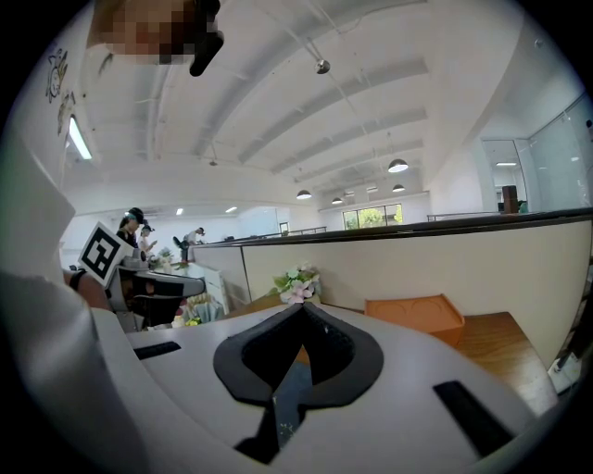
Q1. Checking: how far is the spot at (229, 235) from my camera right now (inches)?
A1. 172.7

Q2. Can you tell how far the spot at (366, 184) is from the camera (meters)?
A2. 5.070

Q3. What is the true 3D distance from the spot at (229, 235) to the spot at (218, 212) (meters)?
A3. 0.871

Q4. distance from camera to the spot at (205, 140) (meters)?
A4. 2.534

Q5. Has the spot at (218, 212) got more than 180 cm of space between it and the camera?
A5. yes

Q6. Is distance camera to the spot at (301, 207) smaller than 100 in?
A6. no

